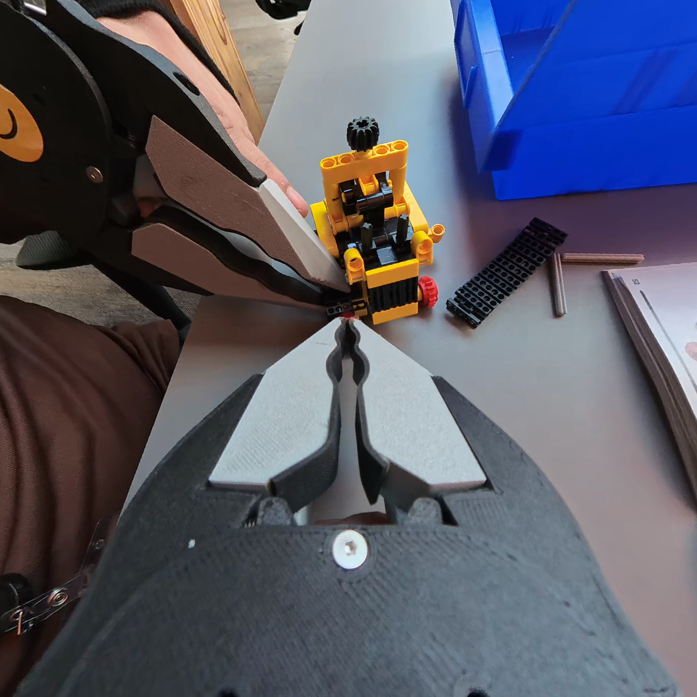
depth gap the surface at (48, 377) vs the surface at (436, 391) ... 0.143 meters
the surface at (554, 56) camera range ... 0.116 meters
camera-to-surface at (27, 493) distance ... 0.195 meters
